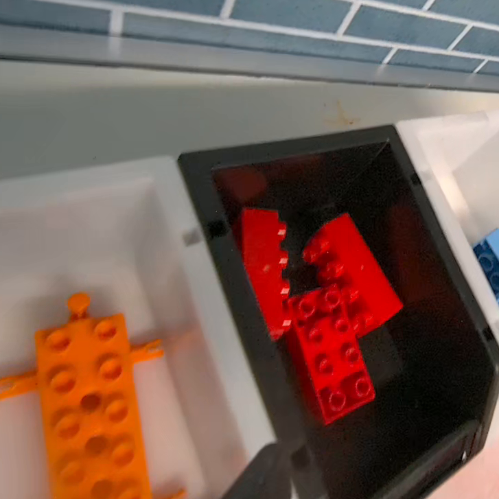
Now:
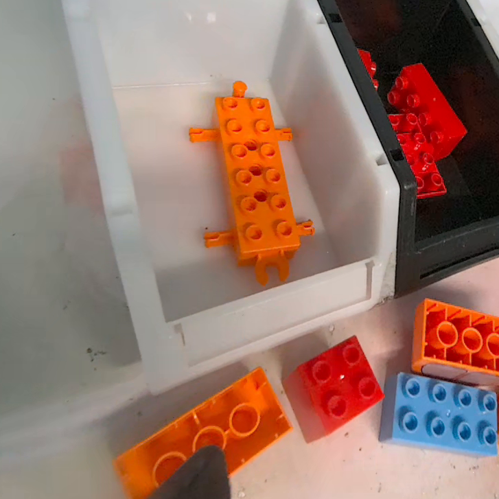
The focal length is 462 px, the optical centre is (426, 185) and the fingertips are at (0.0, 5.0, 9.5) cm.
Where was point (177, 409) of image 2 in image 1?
out of view
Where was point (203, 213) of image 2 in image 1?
out of view
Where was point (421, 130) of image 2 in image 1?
[344, 310]
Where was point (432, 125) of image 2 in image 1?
[358, 303]
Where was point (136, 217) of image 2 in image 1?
out of view
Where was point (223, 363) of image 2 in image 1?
out of view
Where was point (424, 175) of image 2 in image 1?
[346, 385]
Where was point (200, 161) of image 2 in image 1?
[11, 428]
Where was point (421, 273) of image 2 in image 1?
out of view
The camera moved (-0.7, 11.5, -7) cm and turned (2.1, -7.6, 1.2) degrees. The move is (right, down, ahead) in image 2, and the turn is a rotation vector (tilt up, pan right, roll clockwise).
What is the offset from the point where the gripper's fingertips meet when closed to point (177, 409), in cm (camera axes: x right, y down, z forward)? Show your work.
Same point in image 1: out of view, so can't triangulate
Estimated depth: about 21.7 cm
Right of the camera: about -11.7 cm
Down from the camera: about 9.7 cm
From the fingertips = (right, down, depth) - fingertips = (-11.7, 9.7, 21.7) - (0.0, 5.0, 9.5) = (-11.7, 4.7, 12.2) cm
Would closing now pinch that exact spot? no
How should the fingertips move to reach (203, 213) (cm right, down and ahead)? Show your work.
Same point in image 1: out of view, so can't triangulate
Estimated depth: about 26.1 cm
Right of the camera: about -12.6 cm
Down from the camera: about 1.4 cm
From the fingertips = (right, down, depth) - fingertips = (-12.6, 1.4, 26.1) - (0.0, 5.0, 9.5) = (-12.6, -3.6, 16.6) cm
Would closing now pinch that exact spot? no
